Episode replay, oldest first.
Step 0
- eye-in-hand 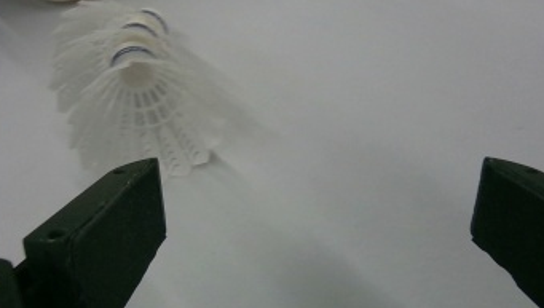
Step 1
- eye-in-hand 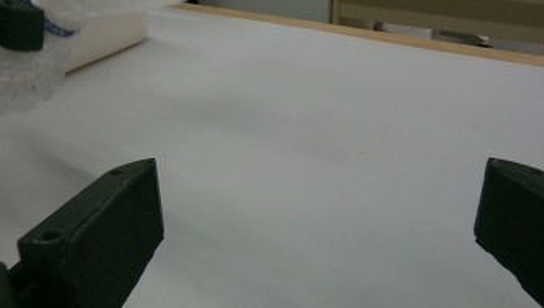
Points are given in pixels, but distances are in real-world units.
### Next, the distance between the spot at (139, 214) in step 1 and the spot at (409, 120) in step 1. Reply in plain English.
My estimate is 241 millimeters.

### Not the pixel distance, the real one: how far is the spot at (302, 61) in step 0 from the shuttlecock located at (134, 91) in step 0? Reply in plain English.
109 millimeters

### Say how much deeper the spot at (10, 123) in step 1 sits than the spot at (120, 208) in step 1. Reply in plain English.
The spot at (10, 123) in step 1 is farther by 226 millimeters.

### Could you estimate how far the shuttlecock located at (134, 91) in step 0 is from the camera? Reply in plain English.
213 millimeters or so.

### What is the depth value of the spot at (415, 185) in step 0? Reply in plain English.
The spot at (415, 185) in step 0 sits about 171 millimeters away.

